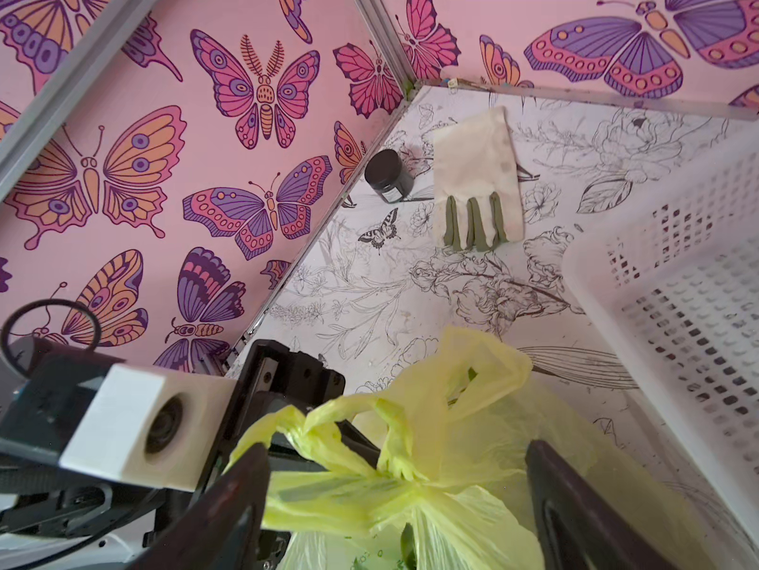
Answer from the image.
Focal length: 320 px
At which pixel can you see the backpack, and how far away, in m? no backpack in view
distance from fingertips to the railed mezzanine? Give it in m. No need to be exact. can't see any railed mezzanine
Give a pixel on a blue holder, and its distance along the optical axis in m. not in the image
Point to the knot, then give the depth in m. (411, 476), 0.13m
